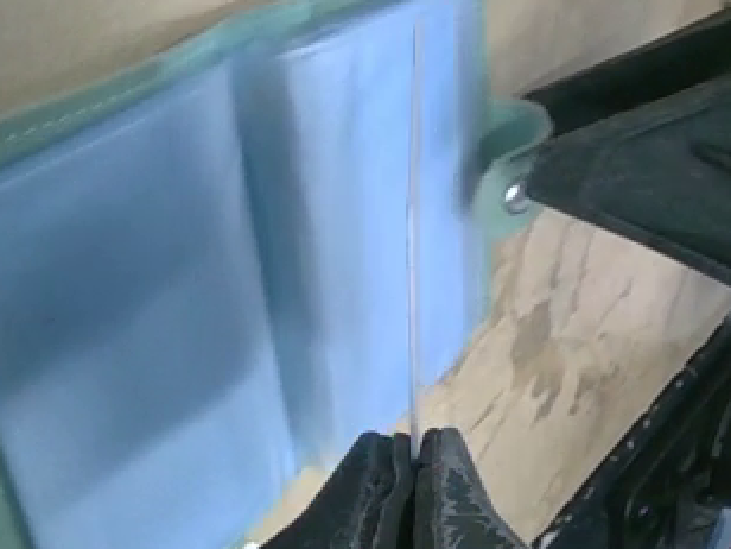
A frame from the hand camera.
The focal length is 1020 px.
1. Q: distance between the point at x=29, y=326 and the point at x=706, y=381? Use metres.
approximately 0.353 metres
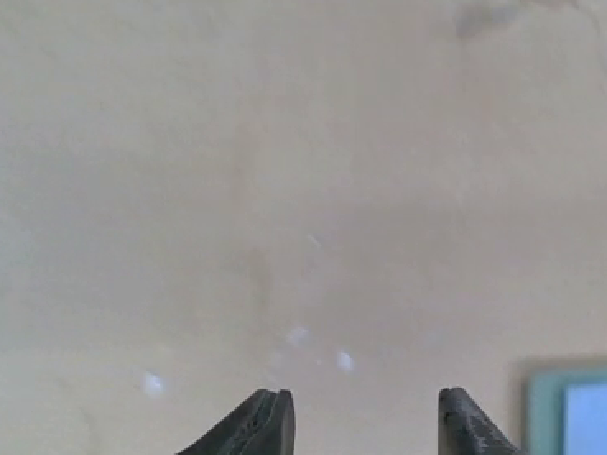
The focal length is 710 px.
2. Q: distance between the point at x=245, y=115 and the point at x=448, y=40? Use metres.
approximately 0.090 metres
